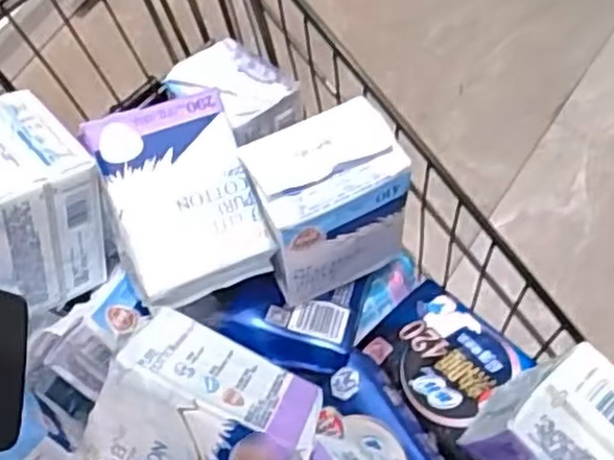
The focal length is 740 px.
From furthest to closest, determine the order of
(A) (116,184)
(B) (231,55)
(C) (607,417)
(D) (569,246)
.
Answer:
(D) (569,246), (B) (231,55), (A) (116,184), (C) (607,417)

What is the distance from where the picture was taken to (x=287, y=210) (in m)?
0.463

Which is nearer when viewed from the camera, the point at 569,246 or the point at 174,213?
the point at 174,213

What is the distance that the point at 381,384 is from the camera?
518 millimetres

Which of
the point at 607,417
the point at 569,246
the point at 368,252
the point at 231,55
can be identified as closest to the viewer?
the point at 607,417

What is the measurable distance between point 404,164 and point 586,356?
0.157 m

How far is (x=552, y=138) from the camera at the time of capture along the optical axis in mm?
1397

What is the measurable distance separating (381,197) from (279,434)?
6.42 inches

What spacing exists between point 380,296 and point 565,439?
22.3 centimetres

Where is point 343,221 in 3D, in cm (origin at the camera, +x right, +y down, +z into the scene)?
(2.3, -0.5, 47.8)

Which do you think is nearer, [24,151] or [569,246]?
[24,151]

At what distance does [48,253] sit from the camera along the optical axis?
49.2 centimetres

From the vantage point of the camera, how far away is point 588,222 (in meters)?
1.344

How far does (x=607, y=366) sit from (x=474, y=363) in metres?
0.117

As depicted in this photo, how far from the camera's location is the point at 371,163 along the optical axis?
18.68 inches

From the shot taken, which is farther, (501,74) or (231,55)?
(501,74)

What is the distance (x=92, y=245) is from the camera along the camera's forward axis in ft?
1.710

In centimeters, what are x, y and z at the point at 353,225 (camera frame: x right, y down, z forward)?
(3.0, -0.3, 48.7)

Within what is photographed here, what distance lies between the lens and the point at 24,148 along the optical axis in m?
0.475

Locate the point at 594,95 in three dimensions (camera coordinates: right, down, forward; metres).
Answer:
(0.547, -0.256, 1.431)

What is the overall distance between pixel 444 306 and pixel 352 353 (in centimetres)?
8.3

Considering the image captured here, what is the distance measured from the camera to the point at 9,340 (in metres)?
0.294

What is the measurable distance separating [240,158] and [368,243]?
4.36 inches
